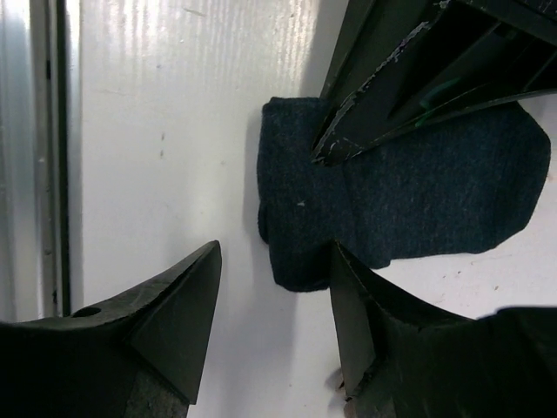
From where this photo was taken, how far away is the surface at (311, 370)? 200 mm.
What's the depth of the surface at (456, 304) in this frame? 209 mm.
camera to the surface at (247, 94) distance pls 155 mm.
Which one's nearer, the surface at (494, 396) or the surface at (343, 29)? The surface at (494, 396).
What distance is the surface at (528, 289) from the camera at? 218 mm.
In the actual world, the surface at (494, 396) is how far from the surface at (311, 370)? 181 mm.
